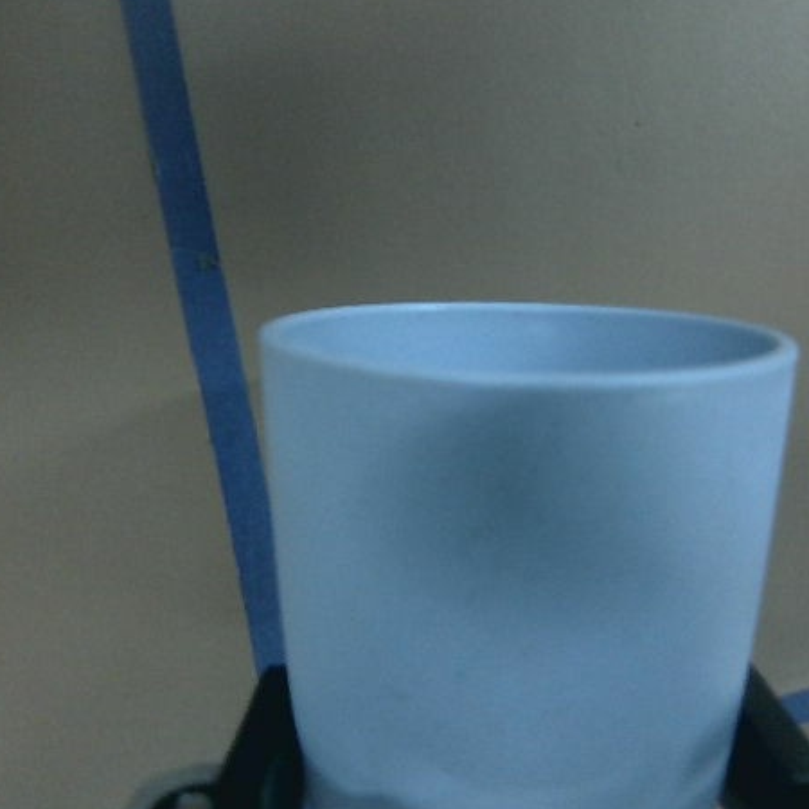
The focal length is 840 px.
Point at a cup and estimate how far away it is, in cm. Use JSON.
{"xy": [522, 491], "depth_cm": 11.2}
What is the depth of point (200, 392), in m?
0.190
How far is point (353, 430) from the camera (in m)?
0.117
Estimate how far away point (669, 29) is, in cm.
20.2
